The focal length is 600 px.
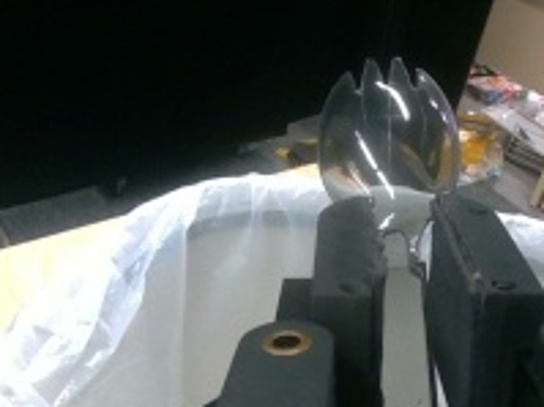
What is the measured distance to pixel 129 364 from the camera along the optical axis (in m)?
0.188

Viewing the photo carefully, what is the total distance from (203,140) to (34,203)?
1.413 feet

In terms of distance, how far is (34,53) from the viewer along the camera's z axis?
1149 mm

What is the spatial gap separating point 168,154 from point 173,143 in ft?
0.107

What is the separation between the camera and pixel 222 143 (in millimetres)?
1453

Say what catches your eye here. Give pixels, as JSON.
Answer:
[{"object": "clear plastic spork", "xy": [389, 143]}]

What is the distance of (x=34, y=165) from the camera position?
1.302 metres

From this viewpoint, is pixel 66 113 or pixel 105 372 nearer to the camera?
pixel 105 372

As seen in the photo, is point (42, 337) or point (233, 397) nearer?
point (233, 397)

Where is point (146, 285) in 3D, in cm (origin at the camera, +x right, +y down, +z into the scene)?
(-3.7, 2.5, 18.6)

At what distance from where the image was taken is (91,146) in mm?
1325

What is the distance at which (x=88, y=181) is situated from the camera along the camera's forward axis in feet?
4.548

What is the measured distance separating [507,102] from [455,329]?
79.86 inches

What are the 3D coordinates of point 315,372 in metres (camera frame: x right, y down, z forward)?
(0.005, 0.018, 0.064)

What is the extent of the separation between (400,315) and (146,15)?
3.889 ft

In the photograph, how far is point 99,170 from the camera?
4.513ft

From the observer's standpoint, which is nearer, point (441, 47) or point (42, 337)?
point (42, 337)

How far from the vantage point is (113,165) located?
1.377 metres
